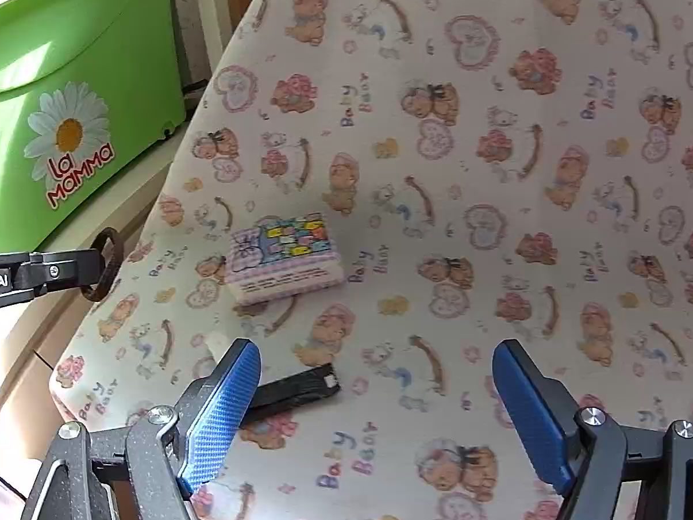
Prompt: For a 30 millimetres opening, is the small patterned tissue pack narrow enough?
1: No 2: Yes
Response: 1: No

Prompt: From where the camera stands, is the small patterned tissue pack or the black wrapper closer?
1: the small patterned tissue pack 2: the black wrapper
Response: 2: the black wrapper

